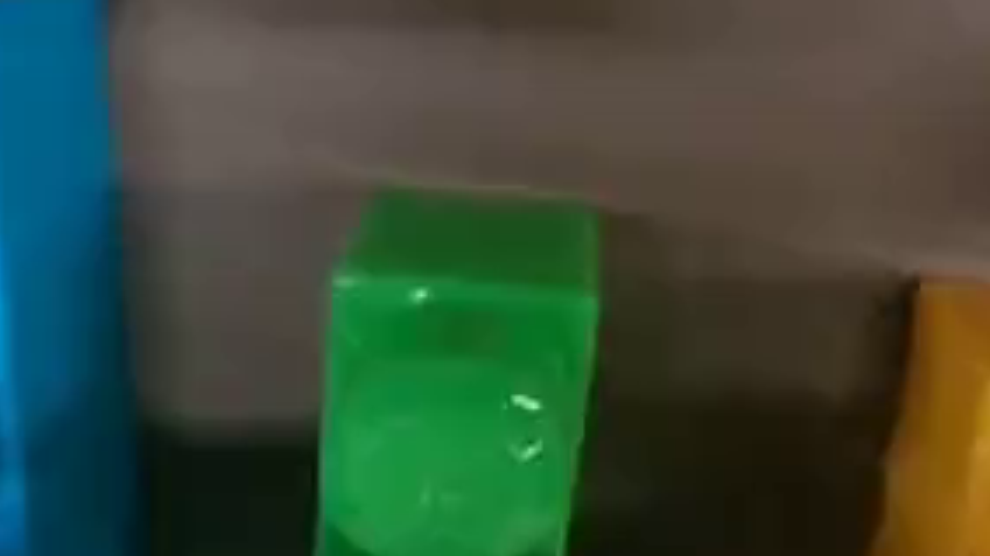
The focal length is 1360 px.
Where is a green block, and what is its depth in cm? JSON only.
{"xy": [463, 316], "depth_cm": 15.4}
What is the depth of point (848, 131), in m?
0.186
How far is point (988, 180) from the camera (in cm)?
18.8
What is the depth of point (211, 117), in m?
0.186
